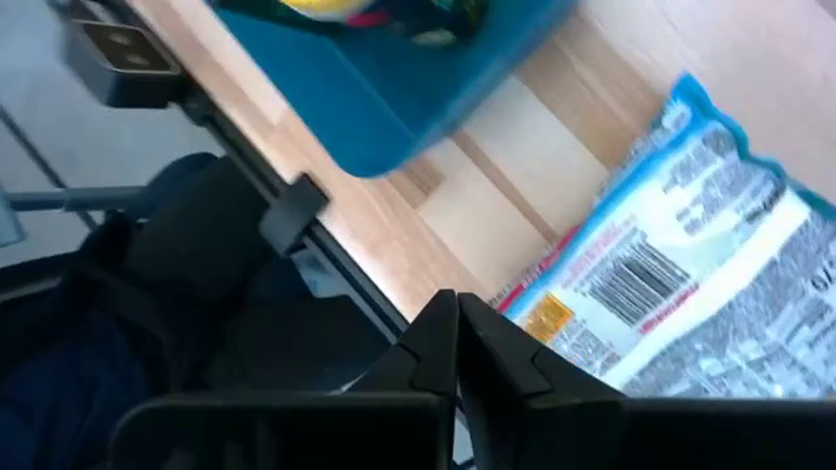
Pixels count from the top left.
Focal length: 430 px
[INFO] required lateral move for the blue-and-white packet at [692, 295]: right
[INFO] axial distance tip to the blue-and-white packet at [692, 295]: 0.04 m
